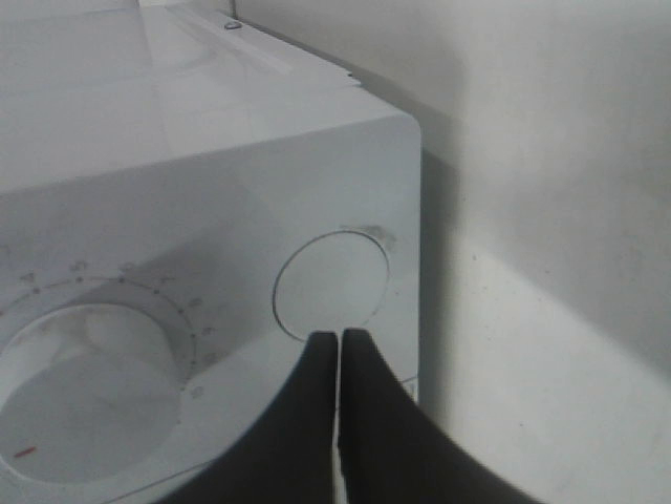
Say how far the round button @ (330, 285) is from point (350, 177).
a. 31 mm
b. 66 mm
c. 141 mm
d. 14 mm
a
What's the depth of point (350, 177) in this frame?
a. 64 mm
b. 134 mm
c. 30 mm
b
Find the real distance, not the image one, between point (386, 468) and point (658, 219).
a. 169 mm
b. 47 mm
c. 72 mm
d. 110 mm
c
Quick one: depth of point (658, 219)?
a. 100 mm
b. 46 mm
a
Find the distance between point (192, 54) and the camera.
a. 99 mm
b. 439 mm
c. 208 mm
c
If I drew a straight line from point (192, 54) to point (662, 292), how long would it be?
a. 180 mm
b. 123 mm
a
What is the depth value of the round button @ (330, 285)?
a. 365 mm
b. 582 mm
c. 144 mm
d. 230 mm
c
